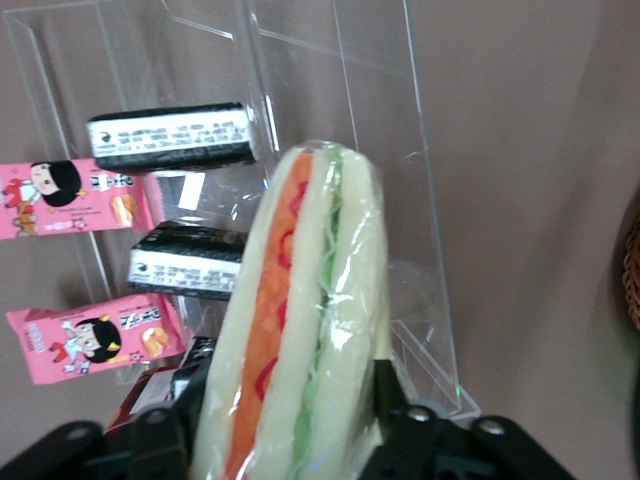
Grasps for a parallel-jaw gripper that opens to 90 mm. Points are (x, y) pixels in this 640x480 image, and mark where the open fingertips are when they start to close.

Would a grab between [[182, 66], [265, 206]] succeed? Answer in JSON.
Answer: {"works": false, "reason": "blocked"}

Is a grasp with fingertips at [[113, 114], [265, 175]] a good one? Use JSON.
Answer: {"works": false, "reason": "blocked"}

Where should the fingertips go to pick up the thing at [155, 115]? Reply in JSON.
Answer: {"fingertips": [[181, 94], [195, 190]]}

